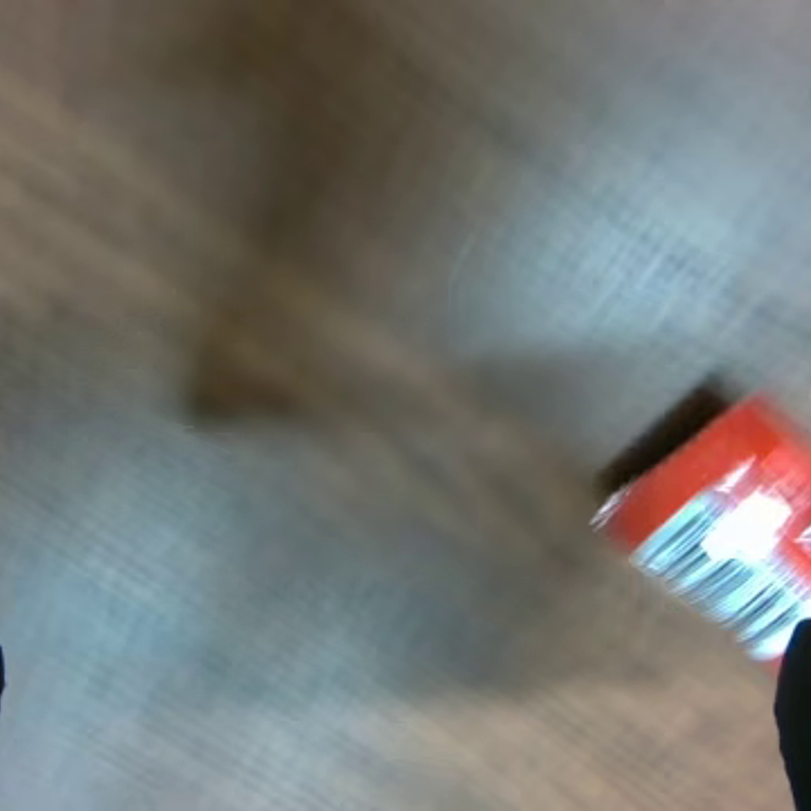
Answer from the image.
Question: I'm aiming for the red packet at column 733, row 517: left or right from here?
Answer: The red packet at column 733, row 517? right.

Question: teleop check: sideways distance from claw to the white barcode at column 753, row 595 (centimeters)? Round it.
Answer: About 7 cm to the right, I think.

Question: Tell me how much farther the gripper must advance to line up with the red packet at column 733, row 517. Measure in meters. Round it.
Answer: 0.03 m from the fingertips.

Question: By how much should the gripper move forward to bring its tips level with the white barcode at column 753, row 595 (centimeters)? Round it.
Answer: About 3 cm along the axis.

